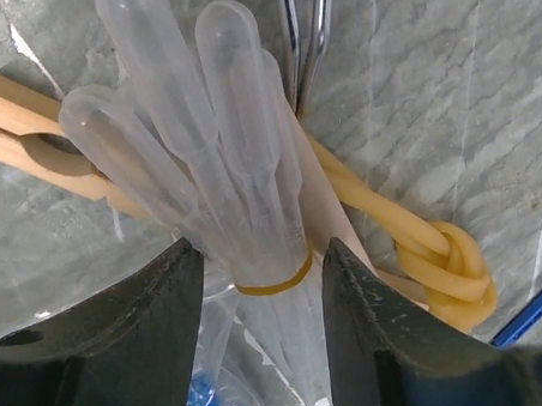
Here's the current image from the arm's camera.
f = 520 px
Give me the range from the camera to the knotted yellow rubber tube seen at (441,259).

Approximately 18.0 cm

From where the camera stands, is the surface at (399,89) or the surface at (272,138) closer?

The surface at (272,138)

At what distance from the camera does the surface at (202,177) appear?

Approximately 12.3 cm

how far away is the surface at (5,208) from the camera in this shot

Approximately 15.0 cm

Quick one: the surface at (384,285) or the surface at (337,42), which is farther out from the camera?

The surface at (337,42)

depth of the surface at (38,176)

Approximately 13.4 cm

